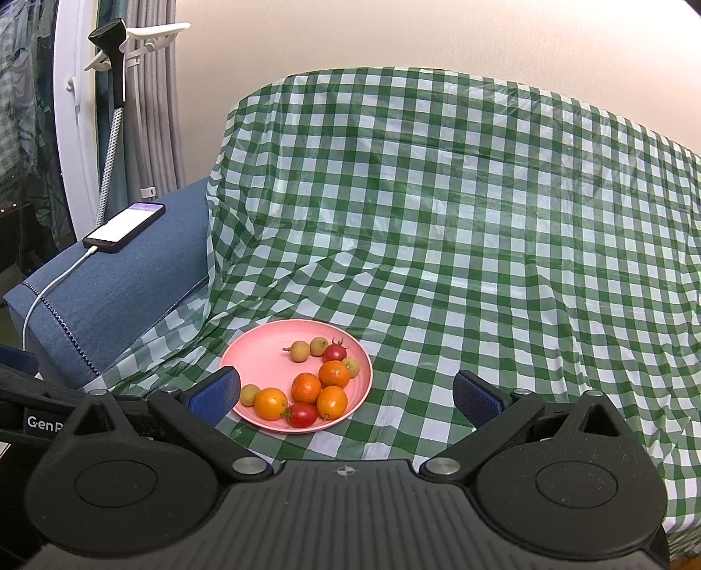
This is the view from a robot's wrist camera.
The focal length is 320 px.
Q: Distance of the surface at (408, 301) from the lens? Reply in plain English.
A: Roughly 0.578 m.
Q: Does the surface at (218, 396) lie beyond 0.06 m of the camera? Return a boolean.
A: True
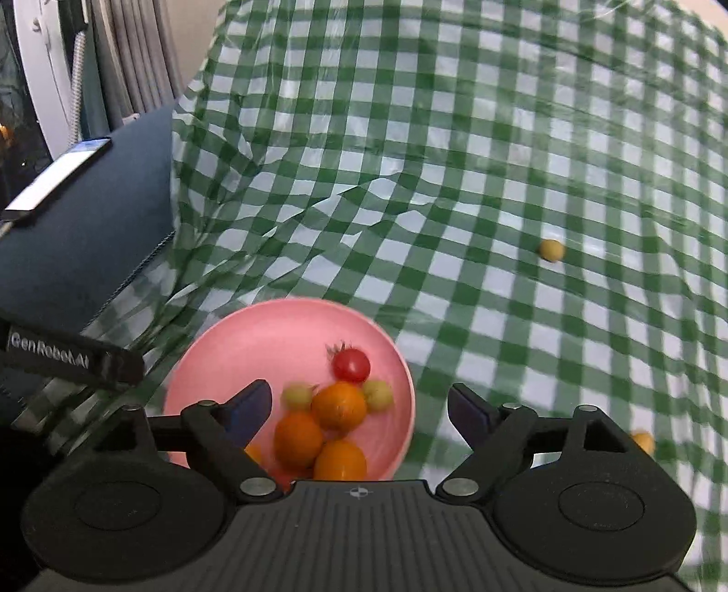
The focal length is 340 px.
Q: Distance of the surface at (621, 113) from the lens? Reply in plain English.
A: Roughly 0.360 m.
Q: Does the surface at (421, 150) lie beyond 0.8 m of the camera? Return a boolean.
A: False
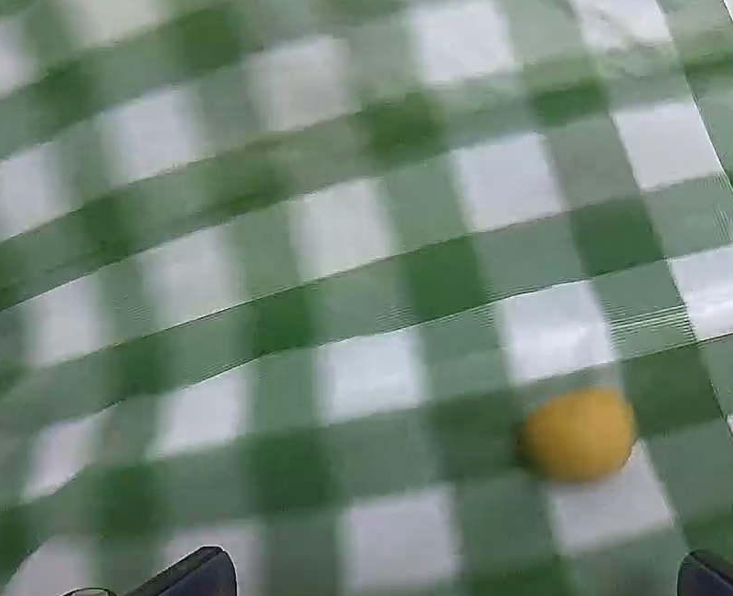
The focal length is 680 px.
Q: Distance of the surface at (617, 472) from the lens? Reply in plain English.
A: Roughly 0.177 m.
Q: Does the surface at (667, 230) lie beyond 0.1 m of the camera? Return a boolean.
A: True
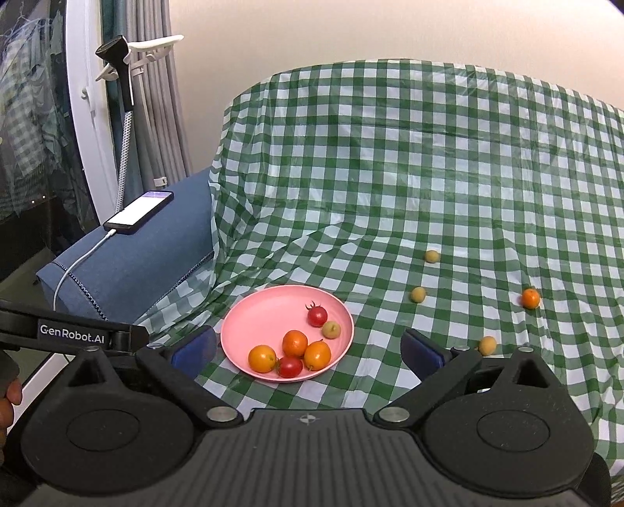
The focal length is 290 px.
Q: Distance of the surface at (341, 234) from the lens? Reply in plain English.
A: Roughly 0.681 m.
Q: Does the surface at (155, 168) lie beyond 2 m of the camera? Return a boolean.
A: False
